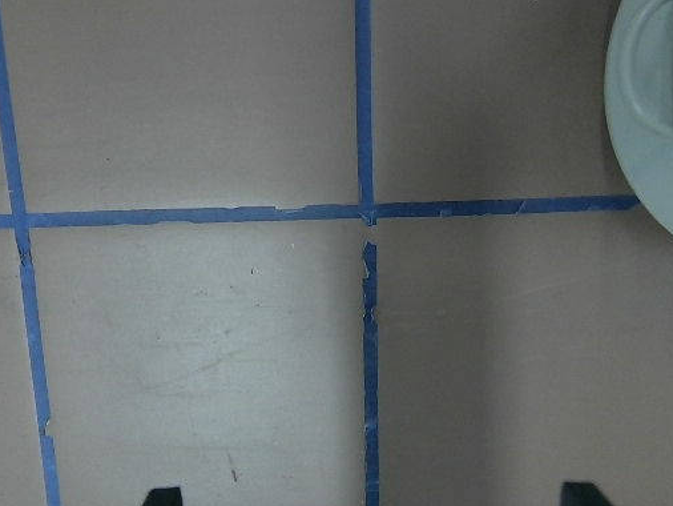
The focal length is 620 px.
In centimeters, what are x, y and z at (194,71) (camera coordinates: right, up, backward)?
(-9.2, 11.7, -40.1)

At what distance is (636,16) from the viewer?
0.290 meters

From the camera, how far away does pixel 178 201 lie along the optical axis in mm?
415

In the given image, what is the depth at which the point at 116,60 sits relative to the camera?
40.0 cm

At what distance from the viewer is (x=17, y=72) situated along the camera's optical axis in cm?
40.0

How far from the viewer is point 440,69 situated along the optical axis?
40.4cm

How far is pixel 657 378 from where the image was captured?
17.29 inches

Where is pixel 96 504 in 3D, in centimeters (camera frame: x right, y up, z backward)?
(-18.0, -18.8, -45.1)

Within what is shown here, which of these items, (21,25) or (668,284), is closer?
(21,25)

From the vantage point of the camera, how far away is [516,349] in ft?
1.426

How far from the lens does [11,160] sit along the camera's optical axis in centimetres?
40.9

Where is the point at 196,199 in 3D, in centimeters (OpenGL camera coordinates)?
(-9.4, 3.6, -41.4)

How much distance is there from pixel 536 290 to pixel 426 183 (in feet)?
0.352

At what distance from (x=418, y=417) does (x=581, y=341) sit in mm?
126

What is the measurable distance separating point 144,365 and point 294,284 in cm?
12.3

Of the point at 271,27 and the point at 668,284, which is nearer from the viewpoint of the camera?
the point at 271,27

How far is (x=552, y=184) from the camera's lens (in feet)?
1.366

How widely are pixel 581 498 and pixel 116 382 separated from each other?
1.215 ft

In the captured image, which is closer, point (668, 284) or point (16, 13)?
point (16, 13)

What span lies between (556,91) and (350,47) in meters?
0.136

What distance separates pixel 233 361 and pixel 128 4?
0.245 meters
